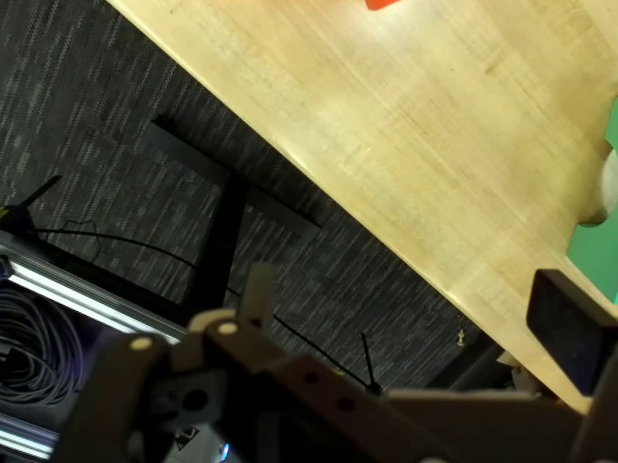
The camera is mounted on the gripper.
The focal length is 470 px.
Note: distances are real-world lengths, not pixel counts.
Q1. The spot at pixel (445, 48) to the spot at pixel (266, 308), how far?
A1. A string stretched from the spot at pixel (445, 48) to the spot at pixel (266, 308) would measure 30.4 centimetres.

Q2. Camera distance of the spot at pixel (558, 155)?
A2. The photo places the spot at pixel (558, 155) at a depth of 39.9 centimetres.

Q3. Would the spot at pixel (2, 100) be farther from the viewpoint than the spot at pixel (445, 48)?
A3. yep

Q4. Say whether the spot at pixel (228, 83) is located less than 80 centimetres from the camera that shot this.
A4. yep

Q5. the depth at the spot at pixel (358, 350)?
A5. The spot at pixel (358, 350) appears at a camera distance of 180.8 centimetres.

Q6. Is it the spot at pixel (266, 308) or the spot at pixel (11, 67) that's closer to the camera?
A6. In the comparison between the spot at pixel (266, 308) and the spot at pixel (11, 67), the closer to the camera is the spot at pixel (266, 308).

